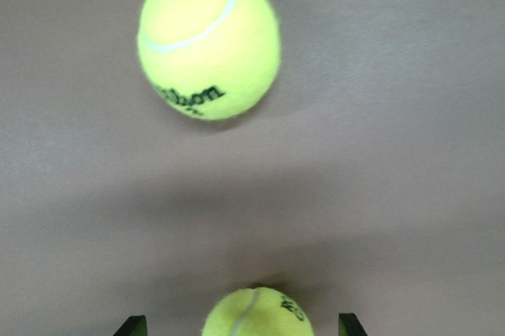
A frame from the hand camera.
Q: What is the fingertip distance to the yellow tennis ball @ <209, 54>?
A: 125 mm.
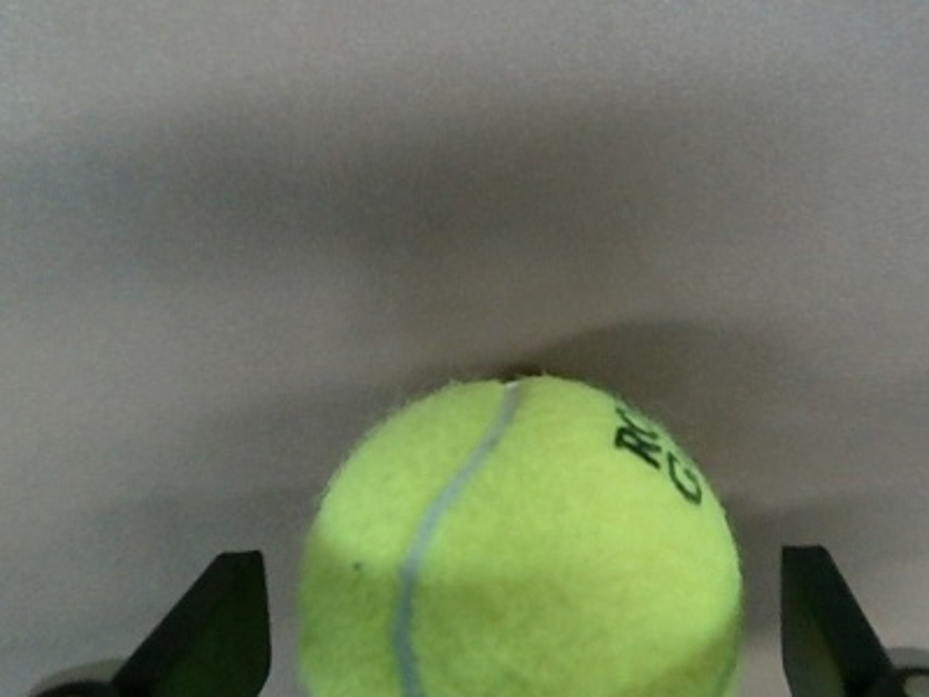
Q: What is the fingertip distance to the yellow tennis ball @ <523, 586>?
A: 51 mm.
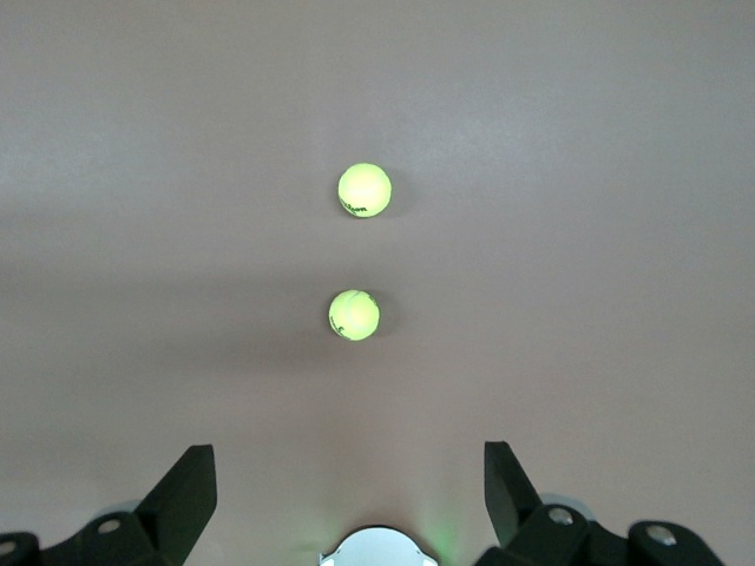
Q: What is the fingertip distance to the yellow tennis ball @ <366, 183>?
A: 439 mm.
